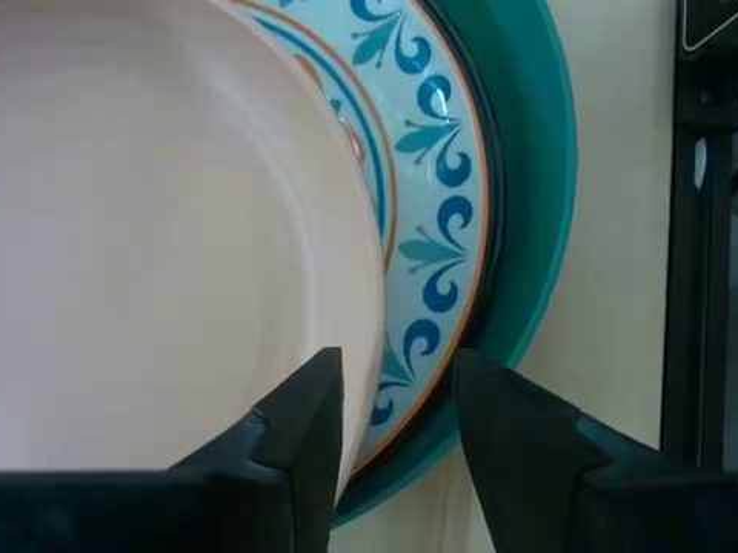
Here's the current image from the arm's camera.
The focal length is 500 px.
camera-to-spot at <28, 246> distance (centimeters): 15.3
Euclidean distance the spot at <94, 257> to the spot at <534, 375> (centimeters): 15.6
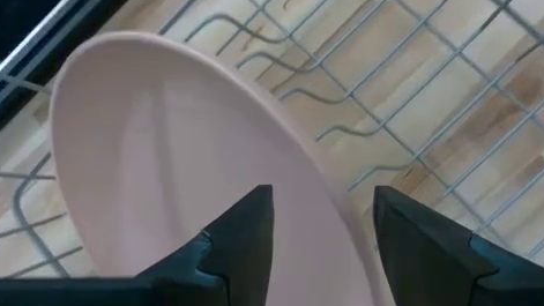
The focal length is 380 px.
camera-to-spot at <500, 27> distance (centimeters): 22.3
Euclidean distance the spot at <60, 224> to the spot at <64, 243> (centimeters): 1.4
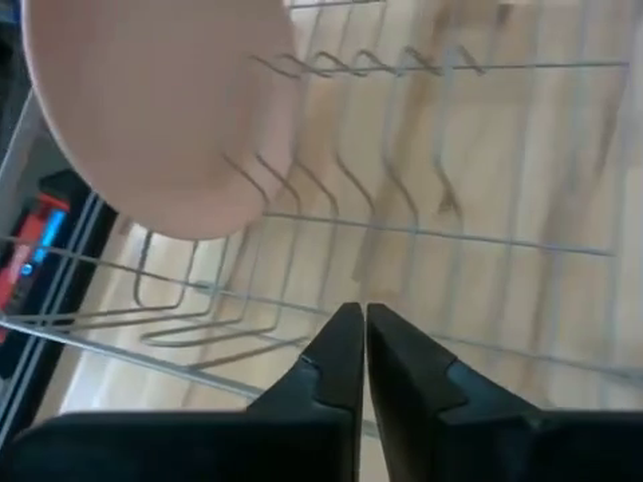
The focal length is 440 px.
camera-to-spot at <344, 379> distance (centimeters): 6.7
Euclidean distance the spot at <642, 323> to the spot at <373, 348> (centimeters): 21.9
